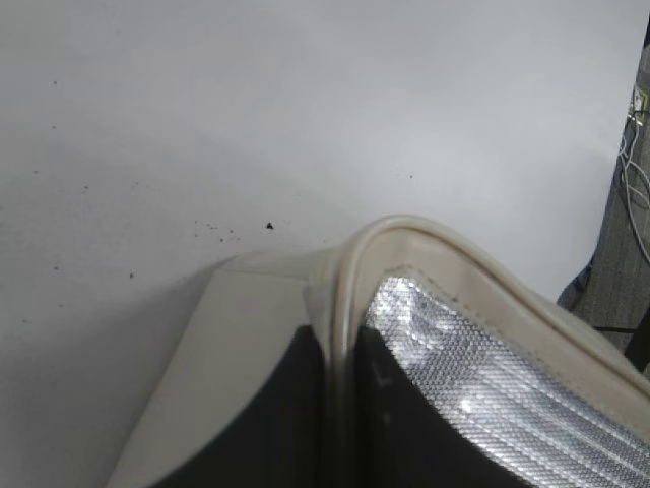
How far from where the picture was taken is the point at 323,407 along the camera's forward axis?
10.0cm

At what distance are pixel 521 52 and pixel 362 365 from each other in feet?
0.991

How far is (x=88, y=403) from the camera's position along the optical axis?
0.709 feet

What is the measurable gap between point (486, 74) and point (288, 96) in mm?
137

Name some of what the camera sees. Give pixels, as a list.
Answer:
- mesh (488, 381)

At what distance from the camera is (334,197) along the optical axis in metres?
0.270

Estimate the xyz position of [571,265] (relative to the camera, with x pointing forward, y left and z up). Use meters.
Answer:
(0.338, -0.165, -0.026)

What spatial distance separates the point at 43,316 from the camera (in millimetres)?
212

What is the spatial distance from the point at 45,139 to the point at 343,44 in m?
0.159

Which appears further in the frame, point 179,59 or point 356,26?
point 356,26

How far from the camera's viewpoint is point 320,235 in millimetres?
264

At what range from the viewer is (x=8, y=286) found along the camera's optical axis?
0.208m

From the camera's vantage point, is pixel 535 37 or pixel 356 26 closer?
pixel 356 26

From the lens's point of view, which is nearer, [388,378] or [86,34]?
[388,378]

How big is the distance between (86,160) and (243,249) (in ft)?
0.264

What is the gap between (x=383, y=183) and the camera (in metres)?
0.283

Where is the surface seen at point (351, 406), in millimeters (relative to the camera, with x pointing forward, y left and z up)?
(102, -5, -36)

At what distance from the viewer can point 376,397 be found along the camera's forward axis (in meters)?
0.085
